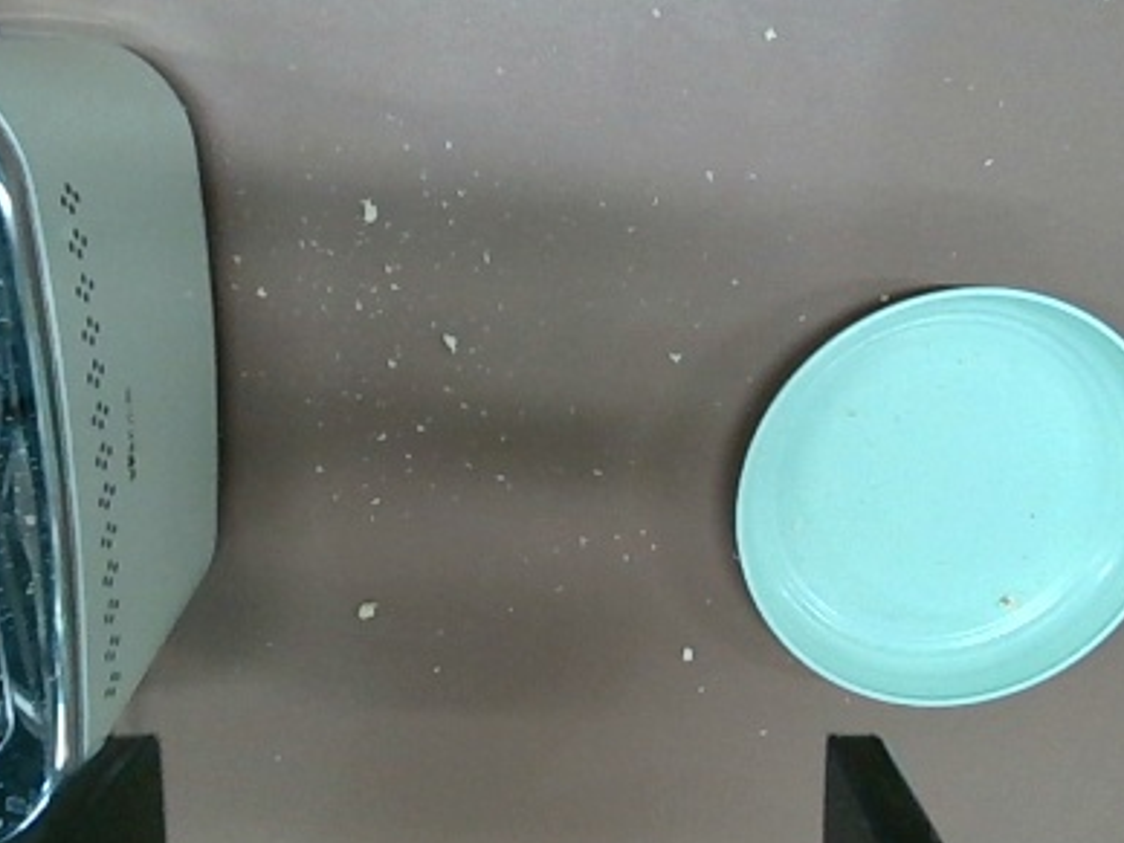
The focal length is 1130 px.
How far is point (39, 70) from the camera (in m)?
0.339
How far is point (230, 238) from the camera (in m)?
0.472
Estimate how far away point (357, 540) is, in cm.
51.0
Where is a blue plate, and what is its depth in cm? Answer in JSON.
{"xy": [960, 479], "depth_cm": 51.0}
